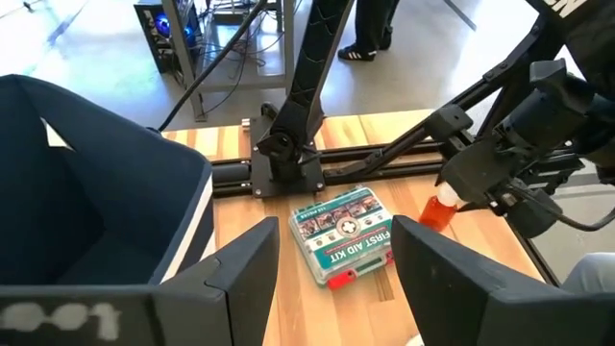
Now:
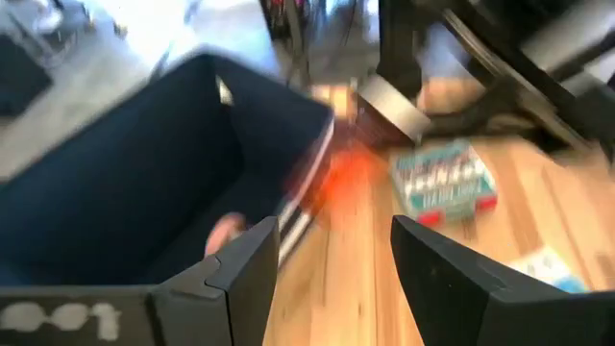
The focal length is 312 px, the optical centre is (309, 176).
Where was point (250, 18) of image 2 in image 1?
[133, 47]
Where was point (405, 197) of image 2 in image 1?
[311, 253]
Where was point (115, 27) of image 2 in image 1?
out of view
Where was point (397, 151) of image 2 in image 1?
[297, 200]
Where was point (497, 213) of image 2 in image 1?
hidden
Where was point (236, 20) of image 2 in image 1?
[117, 48]
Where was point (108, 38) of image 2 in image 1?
out of view
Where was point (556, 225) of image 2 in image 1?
hidden
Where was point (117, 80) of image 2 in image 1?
out of view
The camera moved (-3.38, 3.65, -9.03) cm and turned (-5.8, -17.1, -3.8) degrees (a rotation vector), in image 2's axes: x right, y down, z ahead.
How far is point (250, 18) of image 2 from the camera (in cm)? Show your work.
In image 1: (133, 47)
Lens distortion: small
Corrected for the turn = (133, 47) rotated by (5.8, 17.1, 3.8) degrees = (245, 17)
Disparity in x = 245 - 250 = -5 px, too small to triangulate
Estimated depth ≈ 272.3 cm
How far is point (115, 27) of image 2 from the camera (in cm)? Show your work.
In image 1: out of view, so can't triangulate
Estimated depth ≈ 344.3 cm
